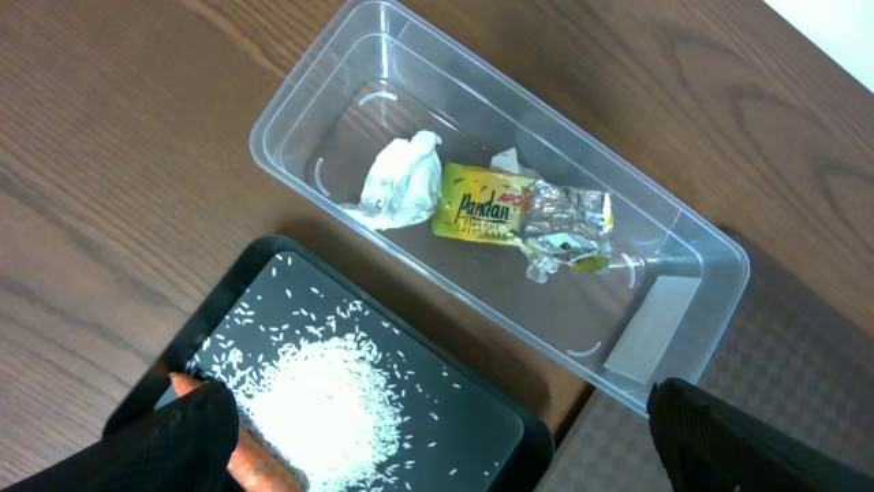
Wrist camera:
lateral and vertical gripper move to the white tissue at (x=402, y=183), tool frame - Left: 0.03 m, down: 0.03 m.
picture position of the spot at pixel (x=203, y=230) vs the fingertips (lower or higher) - Higher.
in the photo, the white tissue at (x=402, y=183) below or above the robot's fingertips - Above.
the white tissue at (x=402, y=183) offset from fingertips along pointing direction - 0.24 m.
